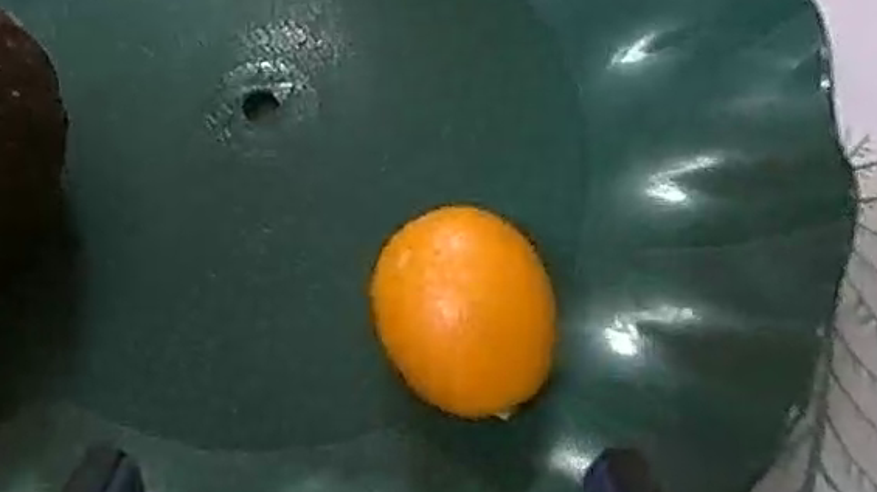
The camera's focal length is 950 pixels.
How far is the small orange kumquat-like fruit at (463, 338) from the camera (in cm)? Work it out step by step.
Real size ≈ 3.6 cm
Edges: (463, 207), (463, 418)
Size in pixels = 418 - 207 = 211 px
Depth = focal length · real size / size in pixels = 950 · 3.6 / 211 = 16.2 cm
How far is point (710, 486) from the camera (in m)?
0.146
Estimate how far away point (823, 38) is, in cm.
18.4
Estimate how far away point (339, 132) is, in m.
0.202
